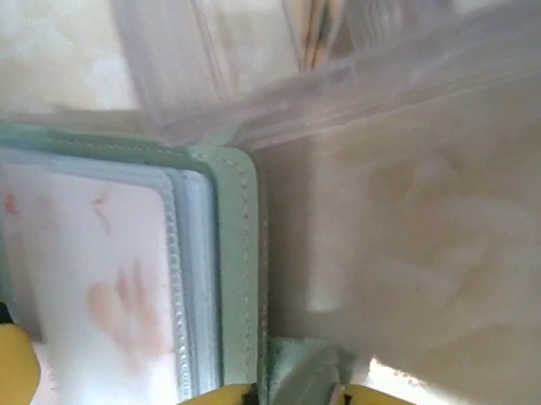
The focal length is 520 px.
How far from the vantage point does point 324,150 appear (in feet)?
0.321

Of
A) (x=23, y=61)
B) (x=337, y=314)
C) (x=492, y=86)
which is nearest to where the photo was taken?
(x=492, y=86)

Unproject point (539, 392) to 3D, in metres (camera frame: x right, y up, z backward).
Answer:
(0.048, -0.034, -0.090)

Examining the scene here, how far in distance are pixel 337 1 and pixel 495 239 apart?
5.0 cm

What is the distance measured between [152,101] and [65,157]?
2.2 centimetres

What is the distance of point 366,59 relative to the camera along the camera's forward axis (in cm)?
9.1

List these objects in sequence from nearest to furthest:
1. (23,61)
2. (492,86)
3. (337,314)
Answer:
(492,86)
(337,314)
(23,61)

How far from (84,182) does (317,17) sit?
0.184ft

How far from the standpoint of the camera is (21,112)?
13.0 cm

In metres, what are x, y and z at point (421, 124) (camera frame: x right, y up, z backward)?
(0.026, 0.014, -0.089)

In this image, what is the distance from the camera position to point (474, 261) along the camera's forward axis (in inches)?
3.54

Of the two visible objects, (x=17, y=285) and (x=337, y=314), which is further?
(x=17, y=285)

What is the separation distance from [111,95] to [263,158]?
3.9 centimetres

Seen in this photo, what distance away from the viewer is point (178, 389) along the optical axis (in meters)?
0.109

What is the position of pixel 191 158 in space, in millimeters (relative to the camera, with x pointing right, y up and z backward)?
(-14, 8, -96)

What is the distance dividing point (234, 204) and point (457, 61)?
45 millimetres

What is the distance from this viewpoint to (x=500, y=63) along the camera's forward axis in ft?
0.268

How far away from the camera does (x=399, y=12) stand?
0.285ft

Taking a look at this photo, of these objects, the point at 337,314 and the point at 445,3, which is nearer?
the point at 445,3

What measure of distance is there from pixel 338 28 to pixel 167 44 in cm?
3.7

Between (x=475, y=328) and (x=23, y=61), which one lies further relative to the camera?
(x=23, y=61)

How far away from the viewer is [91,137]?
121 mm

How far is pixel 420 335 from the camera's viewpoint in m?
0.097
